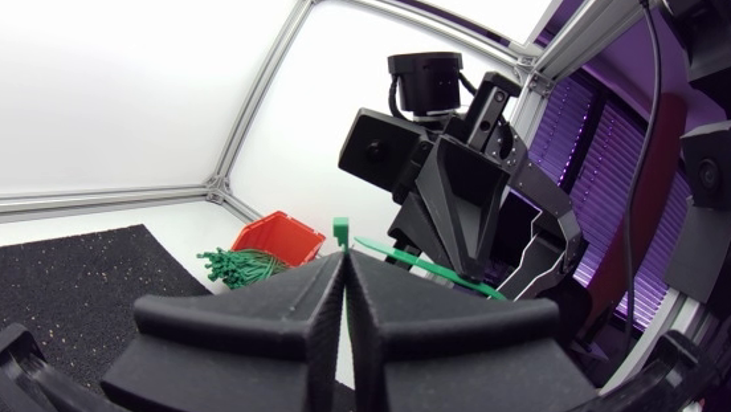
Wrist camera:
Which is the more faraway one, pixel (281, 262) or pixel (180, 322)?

Depth comparison of pixel (281, 262) and pixel (180, 322): the farther is pixel (281, 262).

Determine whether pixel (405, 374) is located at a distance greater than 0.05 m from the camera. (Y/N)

N

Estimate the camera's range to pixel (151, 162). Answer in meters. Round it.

From the lens, pixel (151, 162) is about 0.62 m away.

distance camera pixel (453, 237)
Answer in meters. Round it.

The depth of pixel (453, 237) is 0.12 m.

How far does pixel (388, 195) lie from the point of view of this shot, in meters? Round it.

The distance between the lens and pixel (388, 195) is 0.81 m.

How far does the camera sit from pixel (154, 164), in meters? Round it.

The range from the camera to pixel (154, 164) is 0.63 m.

